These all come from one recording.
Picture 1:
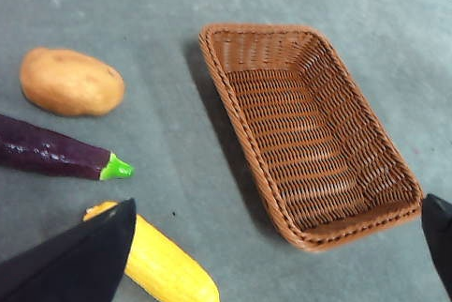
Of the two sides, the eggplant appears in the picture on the left.
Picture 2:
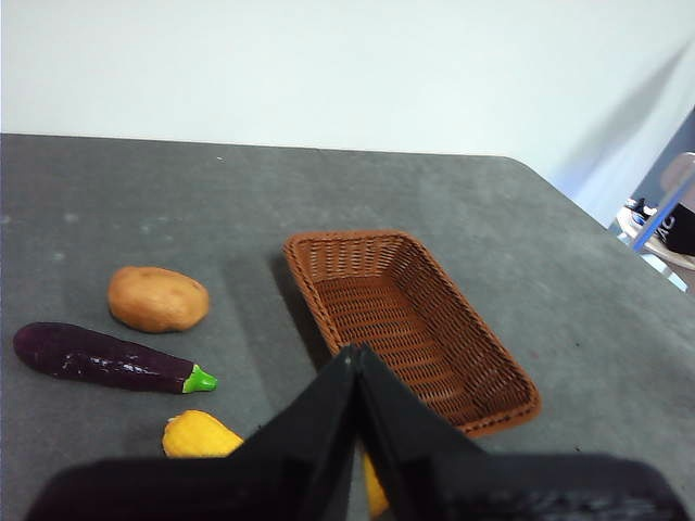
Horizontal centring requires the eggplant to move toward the right.
